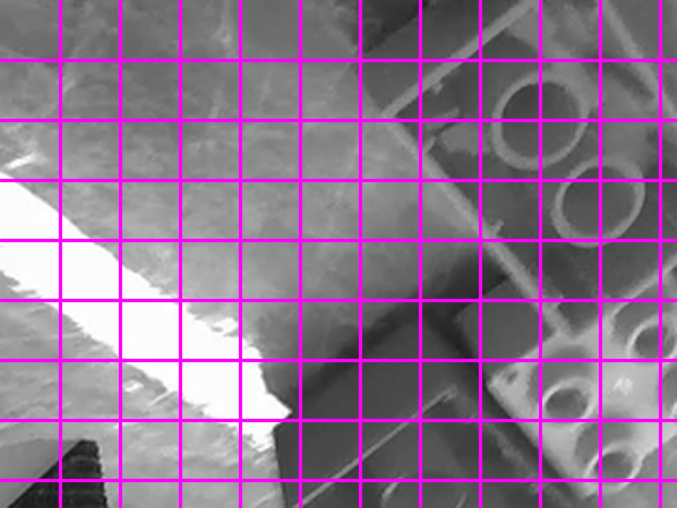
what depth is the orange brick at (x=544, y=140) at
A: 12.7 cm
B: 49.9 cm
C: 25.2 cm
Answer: A
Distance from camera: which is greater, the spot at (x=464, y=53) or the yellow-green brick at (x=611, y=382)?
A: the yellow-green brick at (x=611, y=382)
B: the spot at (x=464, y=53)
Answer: A
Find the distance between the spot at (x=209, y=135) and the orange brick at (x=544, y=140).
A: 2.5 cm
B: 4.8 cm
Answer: B
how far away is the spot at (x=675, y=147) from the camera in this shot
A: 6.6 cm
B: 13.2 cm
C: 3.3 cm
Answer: B
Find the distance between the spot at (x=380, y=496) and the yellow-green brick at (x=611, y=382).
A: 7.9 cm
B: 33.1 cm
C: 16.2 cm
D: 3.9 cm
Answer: D
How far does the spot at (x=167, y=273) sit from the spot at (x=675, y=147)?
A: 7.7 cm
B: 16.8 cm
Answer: A
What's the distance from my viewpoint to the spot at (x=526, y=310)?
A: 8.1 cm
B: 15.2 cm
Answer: B
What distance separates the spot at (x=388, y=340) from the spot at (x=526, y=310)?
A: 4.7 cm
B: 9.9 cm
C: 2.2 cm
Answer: C
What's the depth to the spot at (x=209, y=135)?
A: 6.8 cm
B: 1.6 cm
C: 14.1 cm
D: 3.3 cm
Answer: C
